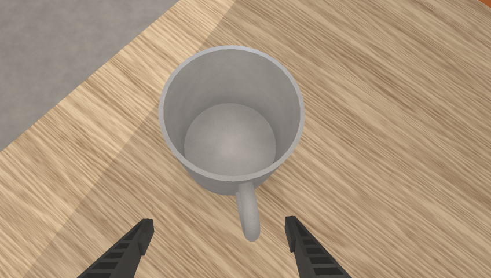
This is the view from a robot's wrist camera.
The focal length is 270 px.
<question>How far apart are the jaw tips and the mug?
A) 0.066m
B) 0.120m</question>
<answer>B</answer>
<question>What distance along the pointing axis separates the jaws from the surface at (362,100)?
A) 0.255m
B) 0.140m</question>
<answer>B</answer>
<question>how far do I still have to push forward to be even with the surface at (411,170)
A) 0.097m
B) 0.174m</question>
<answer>A</answer>
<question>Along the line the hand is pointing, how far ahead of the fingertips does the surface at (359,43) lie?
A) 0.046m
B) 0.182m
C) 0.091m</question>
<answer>B</answer>
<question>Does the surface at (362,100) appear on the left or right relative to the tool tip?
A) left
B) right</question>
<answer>B</answer>
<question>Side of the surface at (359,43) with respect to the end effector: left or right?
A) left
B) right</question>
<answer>B</answer>
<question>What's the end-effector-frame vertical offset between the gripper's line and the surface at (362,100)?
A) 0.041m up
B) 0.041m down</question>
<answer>A</answer>
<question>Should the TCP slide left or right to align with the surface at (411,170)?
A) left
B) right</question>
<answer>B</answer>
